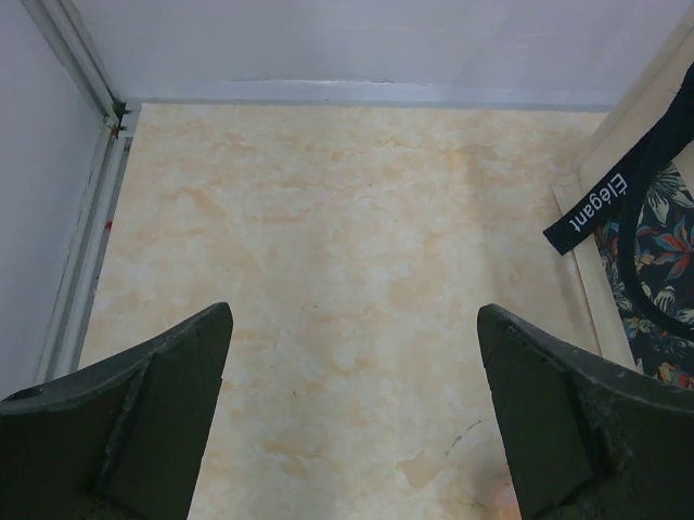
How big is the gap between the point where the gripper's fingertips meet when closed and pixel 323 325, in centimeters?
30.2

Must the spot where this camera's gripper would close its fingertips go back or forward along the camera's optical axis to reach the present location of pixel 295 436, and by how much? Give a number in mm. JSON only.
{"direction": "forward", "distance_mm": 246}

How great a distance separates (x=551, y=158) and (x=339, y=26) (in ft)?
1.08

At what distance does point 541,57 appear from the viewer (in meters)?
0.58

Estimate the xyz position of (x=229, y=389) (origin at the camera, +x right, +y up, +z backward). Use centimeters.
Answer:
(-12.0, -12.5, -41.0)

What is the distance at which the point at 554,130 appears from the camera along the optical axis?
1.956ft

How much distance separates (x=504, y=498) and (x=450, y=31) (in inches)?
21.03

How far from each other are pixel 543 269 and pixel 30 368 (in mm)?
562

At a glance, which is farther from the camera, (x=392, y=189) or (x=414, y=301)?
(x=392, y=189)

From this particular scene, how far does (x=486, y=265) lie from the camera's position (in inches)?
19.27

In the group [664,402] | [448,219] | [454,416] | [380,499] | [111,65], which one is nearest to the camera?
[664,402]

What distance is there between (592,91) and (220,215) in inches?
22.55

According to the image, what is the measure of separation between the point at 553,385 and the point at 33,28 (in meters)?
0.61

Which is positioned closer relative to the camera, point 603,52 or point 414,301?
point 414,301

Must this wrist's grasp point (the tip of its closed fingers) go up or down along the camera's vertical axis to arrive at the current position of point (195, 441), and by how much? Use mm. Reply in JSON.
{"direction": "down", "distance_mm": 32}

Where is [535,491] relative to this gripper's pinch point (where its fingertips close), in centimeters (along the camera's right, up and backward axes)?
(4.4, -3.7, 4.7)

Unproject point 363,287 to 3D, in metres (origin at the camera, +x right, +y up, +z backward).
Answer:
(0.012, -0.030, -0.467)

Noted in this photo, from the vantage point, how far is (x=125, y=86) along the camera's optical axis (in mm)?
583

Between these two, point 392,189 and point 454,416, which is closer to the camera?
point 454,416

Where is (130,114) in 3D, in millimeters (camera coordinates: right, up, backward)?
(-310, 204, -586)

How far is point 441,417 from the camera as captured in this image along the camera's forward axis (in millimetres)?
411

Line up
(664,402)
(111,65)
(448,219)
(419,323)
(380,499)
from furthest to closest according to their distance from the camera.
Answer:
(111,65) → (448,219) → (419,323) → (380,499) → (664,402)

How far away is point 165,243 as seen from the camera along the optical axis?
1.567 ft

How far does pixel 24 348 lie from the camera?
0.42 meters

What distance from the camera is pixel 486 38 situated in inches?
21.69

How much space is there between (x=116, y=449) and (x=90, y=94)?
61.7 centimetres

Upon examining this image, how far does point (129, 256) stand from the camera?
46.8cm
